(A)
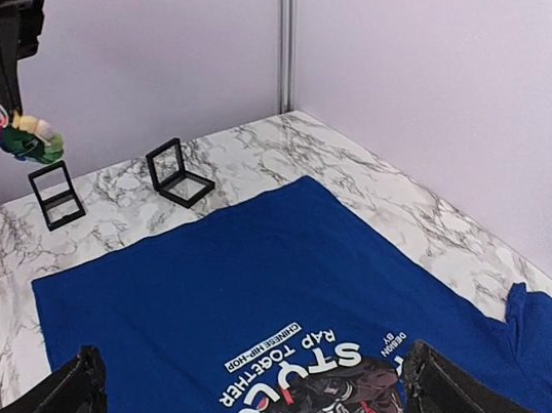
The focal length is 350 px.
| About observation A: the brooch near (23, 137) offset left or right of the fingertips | 175 mm to the left |
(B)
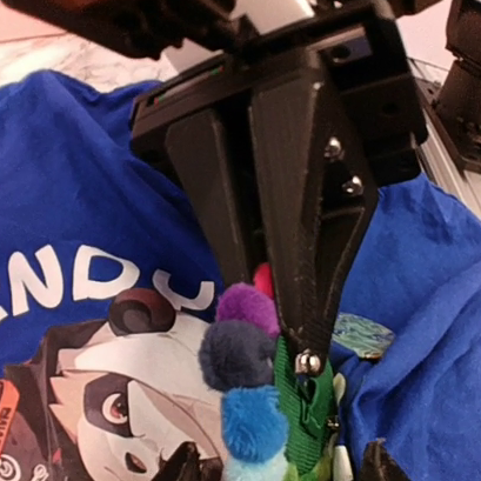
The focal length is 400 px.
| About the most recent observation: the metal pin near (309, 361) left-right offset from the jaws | 7 mm to the right |
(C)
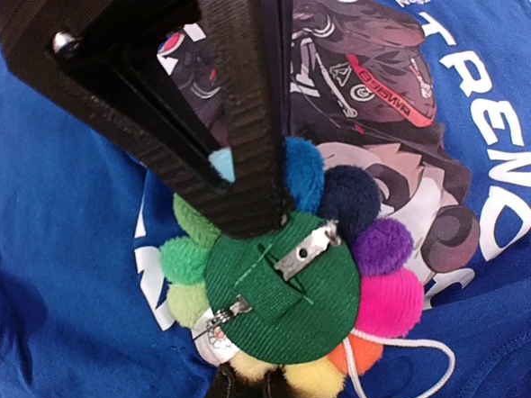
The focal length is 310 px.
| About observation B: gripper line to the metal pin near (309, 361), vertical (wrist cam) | 22 mm up |
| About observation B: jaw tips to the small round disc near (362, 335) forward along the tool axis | 56 mm |
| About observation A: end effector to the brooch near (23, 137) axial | 164 mm |
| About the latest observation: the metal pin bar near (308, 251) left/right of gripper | Right |
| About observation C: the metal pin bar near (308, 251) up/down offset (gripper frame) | 48 mm up |
